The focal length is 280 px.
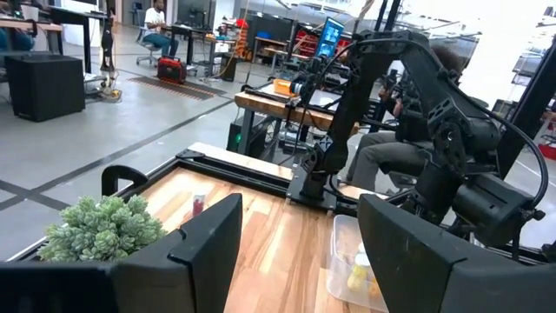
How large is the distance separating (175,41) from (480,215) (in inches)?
215.98

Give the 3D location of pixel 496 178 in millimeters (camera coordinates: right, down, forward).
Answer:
(302, 28, 388)

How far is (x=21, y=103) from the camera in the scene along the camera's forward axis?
8.518 feet

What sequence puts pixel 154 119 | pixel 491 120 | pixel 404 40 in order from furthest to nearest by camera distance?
pixel 154 119, pixel 404 40, pixel 491 120

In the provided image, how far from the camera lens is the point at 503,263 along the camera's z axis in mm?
60

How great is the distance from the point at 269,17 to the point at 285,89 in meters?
3.229

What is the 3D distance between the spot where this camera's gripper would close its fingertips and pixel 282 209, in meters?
0.559

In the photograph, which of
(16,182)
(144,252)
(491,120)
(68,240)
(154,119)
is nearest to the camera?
(144,252)

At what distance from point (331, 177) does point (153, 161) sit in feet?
6.866

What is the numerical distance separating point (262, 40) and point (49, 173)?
372.8 centimetres

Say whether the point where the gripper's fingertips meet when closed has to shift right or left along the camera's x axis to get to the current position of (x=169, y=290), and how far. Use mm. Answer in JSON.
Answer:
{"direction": "left", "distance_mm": 29}

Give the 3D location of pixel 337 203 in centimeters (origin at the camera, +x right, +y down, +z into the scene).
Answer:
(14.2, 11.1, 69.6)

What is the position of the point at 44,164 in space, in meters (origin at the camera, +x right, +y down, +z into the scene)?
(-1.741, 0.044, 2.061)

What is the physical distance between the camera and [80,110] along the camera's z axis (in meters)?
3.067

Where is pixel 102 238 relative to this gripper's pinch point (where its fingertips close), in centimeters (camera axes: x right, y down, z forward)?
(-19.9, 6.6, 18.7)

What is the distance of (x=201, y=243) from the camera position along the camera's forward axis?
0.066 meters

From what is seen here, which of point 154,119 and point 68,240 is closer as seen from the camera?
point 68,240

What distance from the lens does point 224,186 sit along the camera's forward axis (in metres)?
0.700

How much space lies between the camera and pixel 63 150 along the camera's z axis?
227.5 centimetres

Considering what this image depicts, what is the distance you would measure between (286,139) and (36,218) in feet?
6.407

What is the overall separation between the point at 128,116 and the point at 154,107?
542 millimetres

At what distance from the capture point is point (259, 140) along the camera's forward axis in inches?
89.99

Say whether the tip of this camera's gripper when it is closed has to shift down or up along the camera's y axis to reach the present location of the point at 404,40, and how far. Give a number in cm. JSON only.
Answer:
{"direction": "up", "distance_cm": 22.0}

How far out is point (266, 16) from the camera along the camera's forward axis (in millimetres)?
4622

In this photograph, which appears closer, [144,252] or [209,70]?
[144,252]

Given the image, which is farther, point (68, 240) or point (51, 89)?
point (51, 89)

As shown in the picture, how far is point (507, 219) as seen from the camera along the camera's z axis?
0.351m
